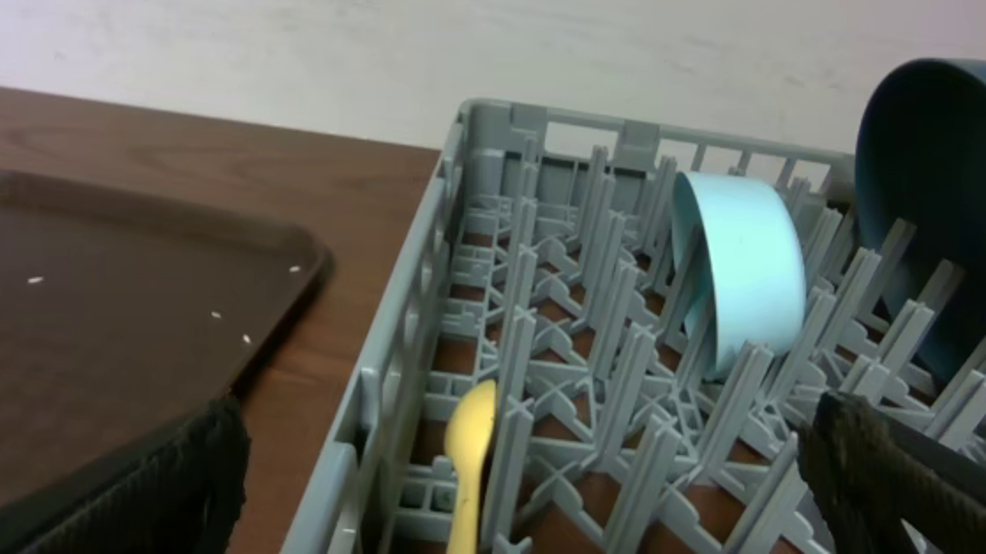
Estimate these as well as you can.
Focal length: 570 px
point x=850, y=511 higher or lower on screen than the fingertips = lower
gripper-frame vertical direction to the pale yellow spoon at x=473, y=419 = down
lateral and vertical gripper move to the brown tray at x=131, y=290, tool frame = left 24 centimetres and down 11 centimetres
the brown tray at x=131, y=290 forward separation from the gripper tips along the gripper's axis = 24 centimetres
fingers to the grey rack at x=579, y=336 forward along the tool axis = 24 centimetres
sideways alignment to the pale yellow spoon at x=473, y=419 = left 2 centimetres
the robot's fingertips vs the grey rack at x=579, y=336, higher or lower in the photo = lower
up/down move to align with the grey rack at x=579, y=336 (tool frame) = down 14 centimetres
